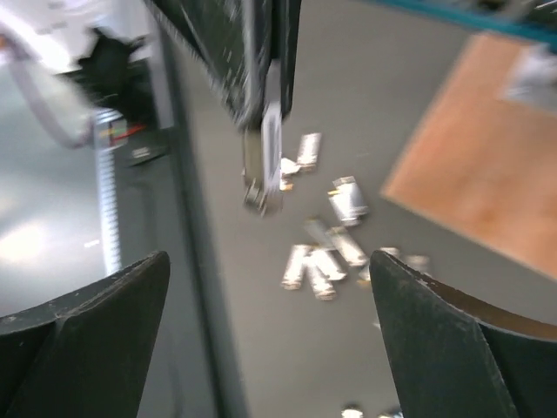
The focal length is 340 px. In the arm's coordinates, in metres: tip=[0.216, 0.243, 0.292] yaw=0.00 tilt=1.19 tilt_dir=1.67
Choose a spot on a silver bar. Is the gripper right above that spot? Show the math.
Silver bar: at (292, 278)
Where the gripper would land: (324, 297)
Offset right in the image ≈ -0.039 m
Offset up in the image ≈ 0.023 m
Image right, in the arm's axes = (cos(yaw), sin(yaw)) = (cos(0.00), sin(0.00)) = (1.000, 0.000)
Image up, in the arm's axes = (-sin(yaw), cos(yaw)) = (0.000, 1.000)
Move = offset right × image right + offset up × image up = -0.039 × (1.000, 0.000) + 0.023 × (0.000, 1.000) = (-0.039, 0.023) m
Target = tip + move = (0.216, 0.243) + (-0.039, 0.023) = (0.177, 0.266) m
Distance to move = √((-0.039)² + 0.023²) = 0.045 m
Lined up (within 0.02 m)? 0.045 ≥ 0.02, so no
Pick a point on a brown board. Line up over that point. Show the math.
Brown board: at (474, 171)
Where the gripper would land: (324, 297)
Offset right in the image ≈ 0.180 m
Offset up in the image ≈ 0.138 m
Image right, in the arm's axes = (cos(yaw), sin(yaw)) = (cos(0.00), sin(0.00)) = (1.000, 0.000)
Image up, in the arm's axes = (-sin(yaw), cos(yaw)) = (0.000, 1.000)
Move = offset right × image right + offset up × image up = 0.180 × (1.000, 0.000) + 0.138 × (0.000, 1.000) = (0.180, 0.138) m
Target = tip + move = (0.216, 0.243) + (0.180, 0.138) = (0.396, 0.381) m
Distance to move = √(0.180² + 0.138²) = 0.227 m
Lined up to begin with (within 0.02 m)? 0.227 ≥ 0.02, so no
